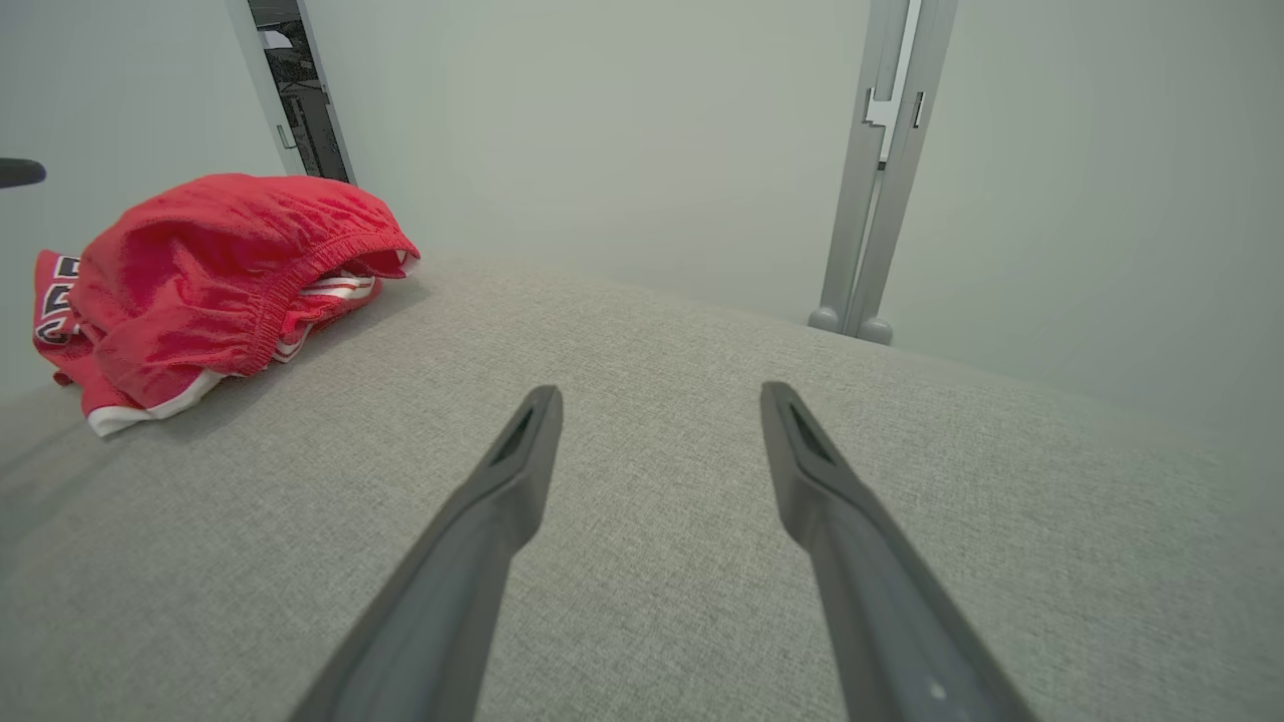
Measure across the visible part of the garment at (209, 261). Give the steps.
Physical span ≈ 11.7 cm
Edges: (174, 188), (261, 371)
Apparent span = √((261 - 174)² + (371 - 188)²) = 203 px
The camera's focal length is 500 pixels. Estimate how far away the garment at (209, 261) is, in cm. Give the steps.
Depth = focal length · physical span / apparent span = 500 · 11.7 / 203 = 28.8 cm
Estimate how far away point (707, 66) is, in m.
0.59
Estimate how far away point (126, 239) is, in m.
0.26
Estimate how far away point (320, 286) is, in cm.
34.4
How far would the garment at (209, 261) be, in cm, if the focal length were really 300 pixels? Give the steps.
Depth = focal length · physical span / apparent span = 300 · 11.7 / 203 = 17.3 cm
